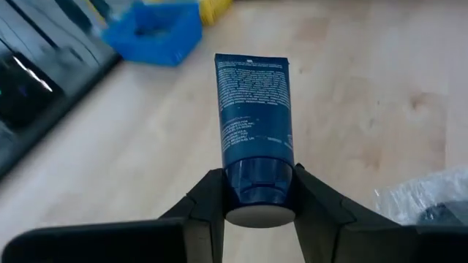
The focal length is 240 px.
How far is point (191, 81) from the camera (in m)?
0.35
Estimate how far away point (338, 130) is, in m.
0.24
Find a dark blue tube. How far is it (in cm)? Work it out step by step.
Location: (252, 77)
Opposite edges: (221, 133), (291, 129)
Span in pixels = √((291 − 221)² + (133 − 129)²) = 70 px
Real span ≈ 2.9 cm
Distance = focal length × real span / span in pixels = 240 × 2.9 / 70 = 9.9 cm
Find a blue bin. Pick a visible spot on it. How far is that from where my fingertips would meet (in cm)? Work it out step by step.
Where the fingertips would meet: pixel (257, 175), depth ≈ 11.0 cm
Blue bin: pixel (166, 20), depth ≈ 44.6 cm
Ahead = object depth − fingertip depth = 44.6 − 11.0 = 33.6 cm
Right of the fingertips ≈ -14.2 cm
Down from the fingertips ≈ -23.3 cm
Total distance = √(ahead² + right² + down²) = √(33.6² + (-14.2)² + (-23.3)²) = 43.3 cm
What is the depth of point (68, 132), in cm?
36.1
